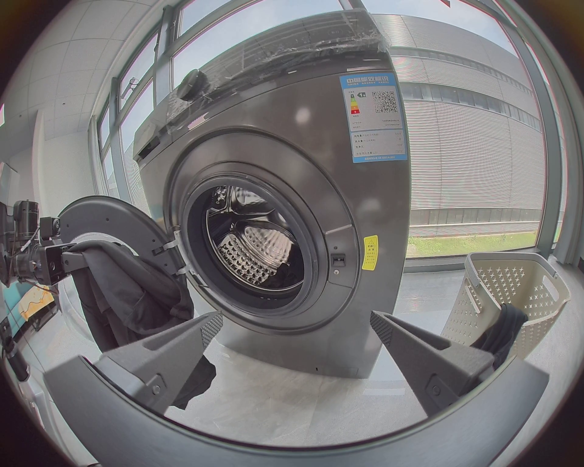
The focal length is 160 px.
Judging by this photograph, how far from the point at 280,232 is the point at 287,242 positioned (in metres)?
0.04

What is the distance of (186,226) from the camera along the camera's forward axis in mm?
318

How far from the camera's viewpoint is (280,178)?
21.6 cm

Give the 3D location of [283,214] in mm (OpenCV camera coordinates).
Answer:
(-14, -27, 232)

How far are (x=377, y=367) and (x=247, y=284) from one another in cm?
51.1

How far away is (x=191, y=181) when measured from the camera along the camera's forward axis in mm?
270

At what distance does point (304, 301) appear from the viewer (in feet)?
0.95

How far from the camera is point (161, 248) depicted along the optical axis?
1.027 ft

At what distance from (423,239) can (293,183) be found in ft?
3.09

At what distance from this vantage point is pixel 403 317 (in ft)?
1.77

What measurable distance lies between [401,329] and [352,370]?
1.510 feet

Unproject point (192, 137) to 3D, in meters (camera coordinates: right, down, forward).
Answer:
(-0.174, -0.165, 0.221)

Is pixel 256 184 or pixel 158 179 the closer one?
pixel 256 184

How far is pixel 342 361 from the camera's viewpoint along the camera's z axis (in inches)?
13.22

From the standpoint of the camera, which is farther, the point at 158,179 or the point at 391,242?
the point at 158,179

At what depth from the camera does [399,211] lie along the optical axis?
173mm

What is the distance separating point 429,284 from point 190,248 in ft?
3.47

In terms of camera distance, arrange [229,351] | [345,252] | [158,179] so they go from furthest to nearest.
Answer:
1. [229,351]
2. [158,179]
3. [345,252]

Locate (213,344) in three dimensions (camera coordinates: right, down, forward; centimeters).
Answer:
(-34.9, 49.4, 56.0)

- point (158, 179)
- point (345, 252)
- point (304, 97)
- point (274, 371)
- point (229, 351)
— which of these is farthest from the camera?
point (229, 351)

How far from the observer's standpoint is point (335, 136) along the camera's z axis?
0.17 metres

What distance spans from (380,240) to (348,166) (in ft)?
0.35

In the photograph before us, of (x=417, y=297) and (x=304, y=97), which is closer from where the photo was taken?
(x=304, y=97)
